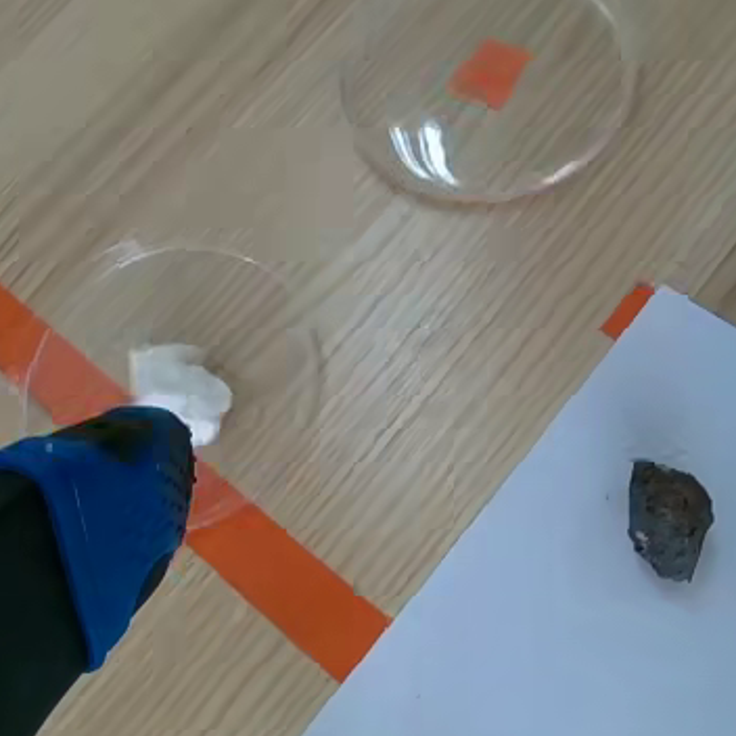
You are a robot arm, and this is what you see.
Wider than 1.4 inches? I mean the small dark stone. Nope.
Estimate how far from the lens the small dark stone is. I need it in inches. 7.4 inches.
